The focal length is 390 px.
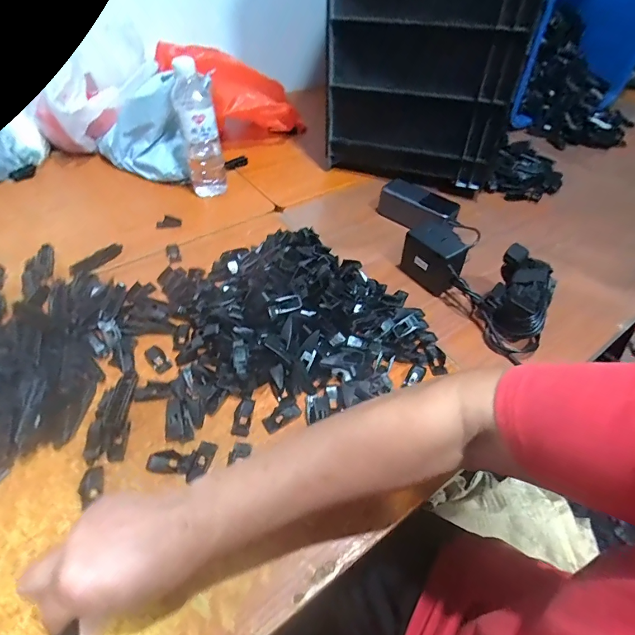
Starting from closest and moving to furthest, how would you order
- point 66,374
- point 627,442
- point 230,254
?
point 627,442
point 66,374
point 230,254

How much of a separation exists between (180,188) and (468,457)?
67.7 cm

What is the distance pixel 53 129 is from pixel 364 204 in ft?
2.041

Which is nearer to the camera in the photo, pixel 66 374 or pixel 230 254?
pixel 66 374

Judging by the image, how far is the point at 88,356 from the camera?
460 mm

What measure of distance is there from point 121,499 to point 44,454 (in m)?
0.154

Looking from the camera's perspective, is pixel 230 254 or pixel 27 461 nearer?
pixel 27 461

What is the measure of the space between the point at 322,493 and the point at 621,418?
0.629 feet

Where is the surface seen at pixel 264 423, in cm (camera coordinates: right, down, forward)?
(-5.7, 11.4, 42.2)

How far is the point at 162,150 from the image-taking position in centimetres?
74.4

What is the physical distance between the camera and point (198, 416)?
425 mm

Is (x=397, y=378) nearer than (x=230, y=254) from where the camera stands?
Yes

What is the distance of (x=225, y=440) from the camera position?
408mm

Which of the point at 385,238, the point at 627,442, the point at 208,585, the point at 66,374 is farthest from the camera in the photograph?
the point at 385,238

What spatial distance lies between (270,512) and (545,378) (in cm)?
21.3

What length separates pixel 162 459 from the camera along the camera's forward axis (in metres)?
0.388

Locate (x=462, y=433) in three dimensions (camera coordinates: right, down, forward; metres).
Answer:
(0.103, 0.083, 0.279)

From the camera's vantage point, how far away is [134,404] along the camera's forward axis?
431mm

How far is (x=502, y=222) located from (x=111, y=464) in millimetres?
719

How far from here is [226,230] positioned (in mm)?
670

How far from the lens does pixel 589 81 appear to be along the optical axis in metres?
1.176

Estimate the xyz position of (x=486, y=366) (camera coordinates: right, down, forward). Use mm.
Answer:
(209, 60, 483)

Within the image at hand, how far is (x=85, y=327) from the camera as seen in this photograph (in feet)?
1.582
